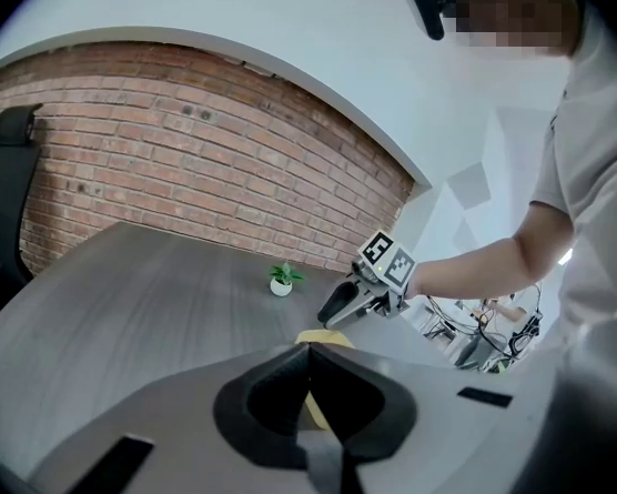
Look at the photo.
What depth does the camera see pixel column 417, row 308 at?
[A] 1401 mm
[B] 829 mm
A
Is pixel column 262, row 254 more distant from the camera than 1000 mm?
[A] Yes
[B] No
B
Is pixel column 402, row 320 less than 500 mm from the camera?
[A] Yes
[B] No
B
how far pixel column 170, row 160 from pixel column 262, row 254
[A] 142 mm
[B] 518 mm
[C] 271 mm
B
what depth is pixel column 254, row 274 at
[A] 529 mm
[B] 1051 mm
A
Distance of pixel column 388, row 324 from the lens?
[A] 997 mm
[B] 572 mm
B
